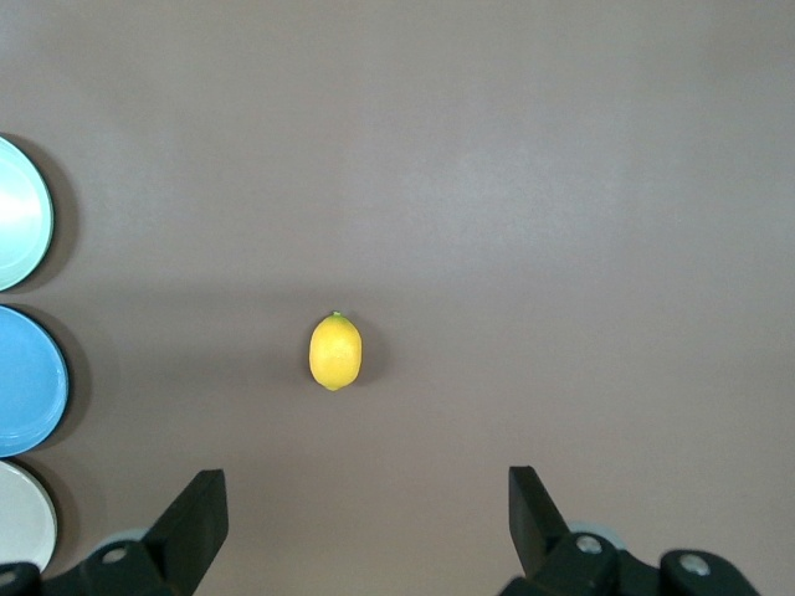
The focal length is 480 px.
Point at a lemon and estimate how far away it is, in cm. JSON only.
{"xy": [336, 347], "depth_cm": 54.2}
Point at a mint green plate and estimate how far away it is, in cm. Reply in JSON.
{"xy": [26, 205], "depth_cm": 57.2}
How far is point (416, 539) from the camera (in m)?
0.64
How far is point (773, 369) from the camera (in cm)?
60.0
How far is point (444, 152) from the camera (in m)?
0.57
